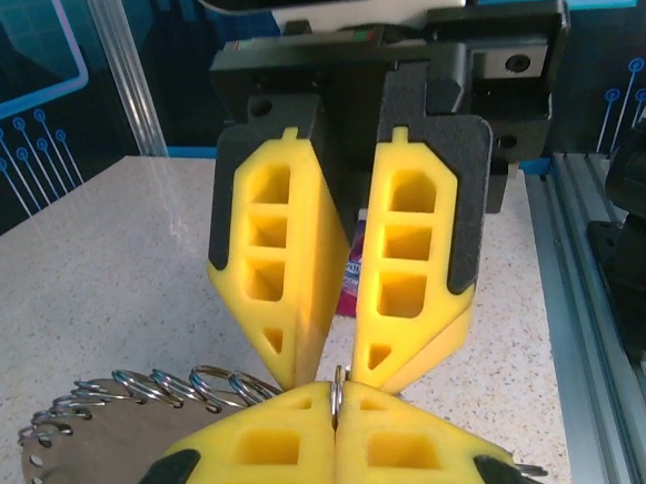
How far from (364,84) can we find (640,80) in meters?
0.649

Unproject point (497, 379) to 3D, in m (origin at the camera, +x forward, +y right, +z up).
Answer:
(0.335, 0.137, -0.108)

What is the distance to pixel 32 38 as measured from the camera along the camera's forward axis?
640mm

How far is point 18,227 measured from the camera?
0.630 metres

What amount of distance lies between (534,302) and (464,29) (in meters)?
0.349

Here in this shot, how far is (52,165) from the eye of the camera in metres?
0.684

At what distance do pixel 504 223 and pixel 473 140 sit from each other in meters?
0.454

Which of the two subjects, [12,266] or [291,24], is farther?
[12,266]

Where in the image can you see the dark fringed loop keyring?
(97, 466)

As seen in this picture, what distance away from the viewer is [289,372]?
0.334ft

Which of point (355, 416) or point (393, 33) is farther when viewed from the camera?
point (393, 33)

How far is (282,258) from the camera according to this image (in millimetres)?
107

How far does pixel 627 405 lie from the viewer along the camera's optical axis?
307mm

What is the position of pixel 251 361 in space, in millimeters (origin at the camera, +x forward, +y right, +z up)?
(377, -62, -104)

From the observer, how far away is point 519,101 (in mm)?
124

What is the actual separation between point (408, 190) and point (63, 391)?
38.6 centimetres

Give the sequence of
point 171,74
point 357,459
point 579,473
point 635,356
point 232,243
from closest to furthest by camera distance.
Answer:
point 357,459
point 232,243
point 579,473
point 635,356
point 171,74

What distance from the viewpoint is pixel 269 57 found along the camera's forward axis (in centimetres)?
11.9
